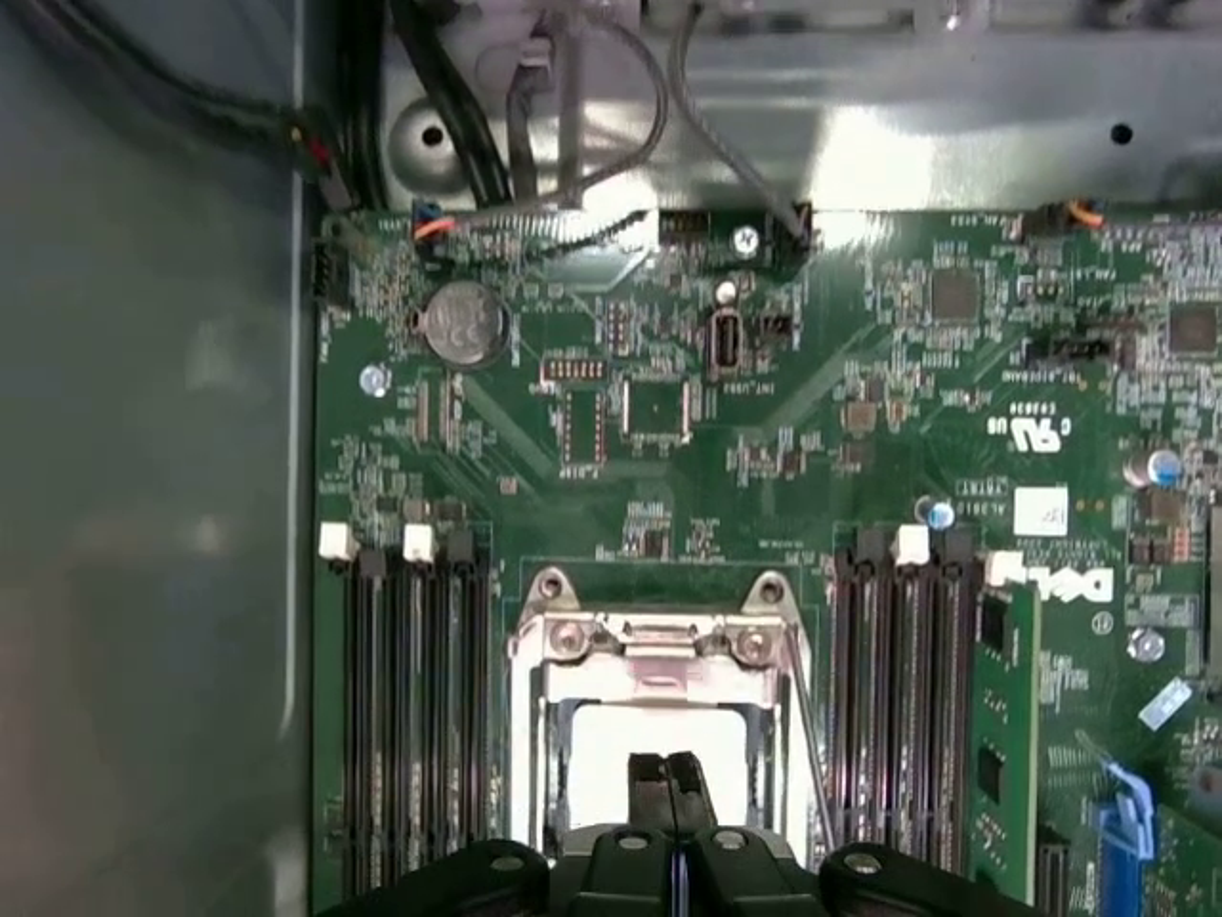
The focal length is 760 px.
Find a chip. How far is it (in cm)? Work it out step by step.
Pixel: (951, 291)
Endpoints: (954, 270), (954, 321)
Span in the image = 321 − 270 = 51 px
Real span ≈ 1.3 cm
Depth = focal length × real span / span in the image = 760 × 1.3 / 51 = 19.4 cm
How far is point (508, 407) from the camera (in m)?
0.195
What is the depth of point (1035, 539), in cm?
18.8
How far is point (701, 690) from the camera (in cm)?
18.5
